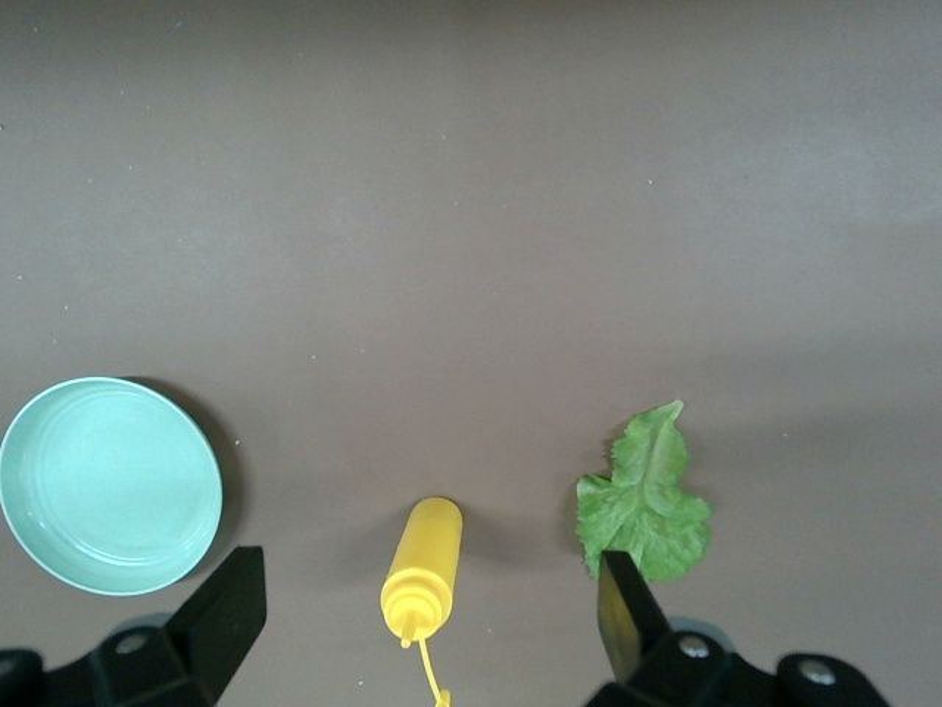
Which one's closer to my fingers, the leaf or the yellow squeeze bottle? Answer in a sentence. -> Between the yellow squeeze bottle and the leaf, the end-of-arm tool is nearest to the yellow squeeze bottle.
